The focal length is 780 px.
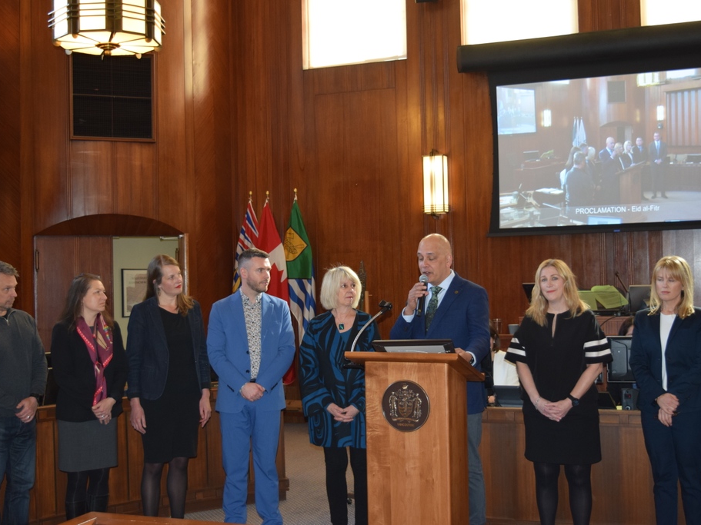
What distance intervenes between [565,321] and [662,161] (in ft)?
15.2

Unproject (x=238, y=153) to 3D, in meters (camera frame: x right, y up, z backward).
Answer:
(-1.29, 1.25, -8.88)

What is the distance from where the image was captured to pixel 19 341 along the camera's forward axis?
13.2 ft

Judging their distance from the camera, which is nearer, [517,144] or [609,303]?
[609,303]

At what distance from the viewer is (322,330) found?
3989 mm

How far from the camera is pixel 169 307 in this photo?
13.9 feet

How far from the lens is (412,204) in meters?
8.41

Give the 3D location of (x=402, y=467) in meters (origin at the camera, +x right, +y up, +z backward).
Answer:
(0.20, -0.79, -2.99)

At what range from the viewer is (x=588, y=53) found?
765 centimetres

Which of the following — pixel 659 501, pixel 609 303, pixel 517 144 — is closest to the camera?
pixel 659 501

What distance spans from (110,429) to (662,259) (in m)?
2.97

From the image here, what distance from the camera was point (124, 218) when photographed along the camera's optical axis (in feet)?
26.4

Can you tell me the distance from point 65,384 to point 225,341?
0.85 meters

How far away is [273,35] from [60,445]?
606 centimetres

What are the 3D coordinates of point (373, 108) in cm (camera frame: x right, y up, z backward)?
(25, 169, -854)

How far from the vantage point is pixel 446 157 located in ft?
27.2

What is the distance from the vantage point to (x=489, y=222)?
822 centimetres

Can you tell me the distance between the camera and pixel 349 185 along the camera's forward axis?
8594 mm

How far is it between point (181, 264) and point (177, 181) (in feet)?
2.92

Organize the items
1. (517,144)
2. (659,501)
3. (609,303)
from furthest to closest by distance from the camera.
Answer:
(517,144) → (609,303) → (659,501)

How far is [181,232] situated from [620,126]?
4654 mm

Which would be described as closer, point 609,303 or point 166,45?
point 609,303

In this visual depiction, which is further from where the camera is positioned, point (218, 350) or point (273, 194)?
point (273, 194)
